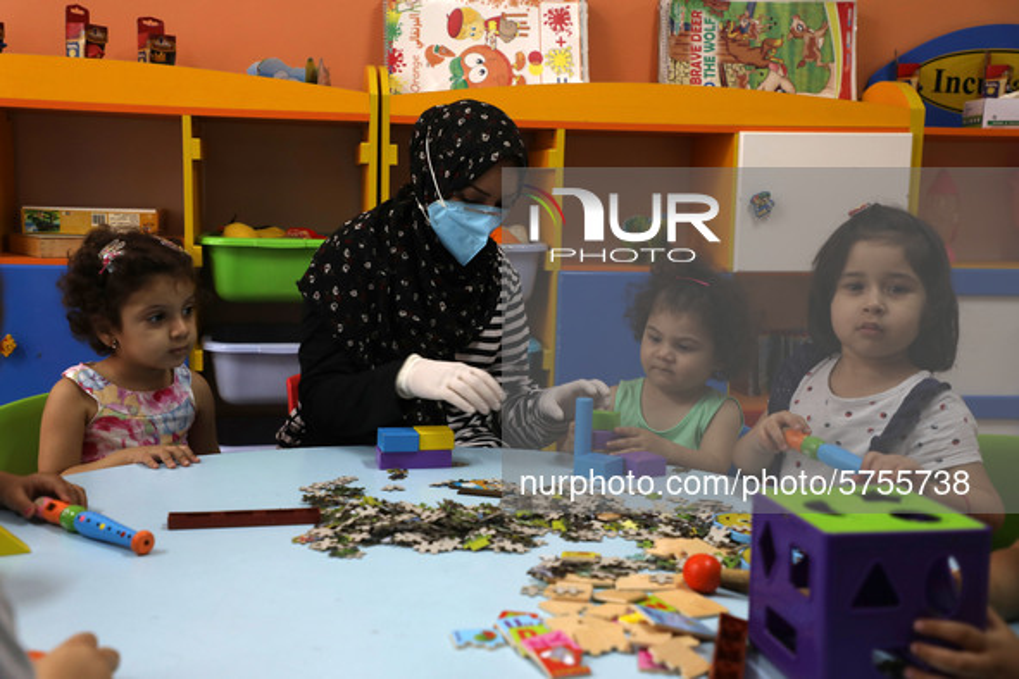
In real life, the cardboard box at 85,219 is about 1 ft long.
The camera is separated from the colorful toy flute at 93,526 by 5 ft.
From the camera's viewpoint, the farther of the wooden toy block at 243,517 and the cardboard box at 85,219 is the cardboard box.
